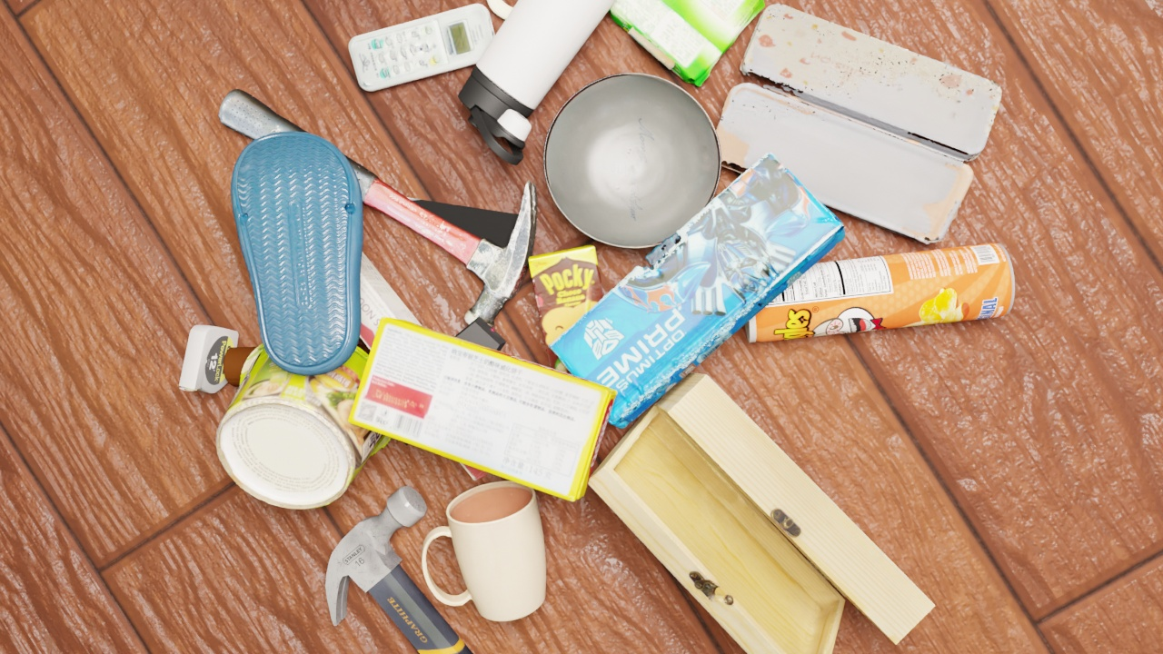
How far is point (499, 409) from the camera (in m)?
0.648
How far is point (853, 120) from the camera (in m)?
0.683
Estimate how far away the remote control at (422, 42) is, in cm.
76.1
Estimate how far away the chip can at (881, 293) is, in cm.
70.8
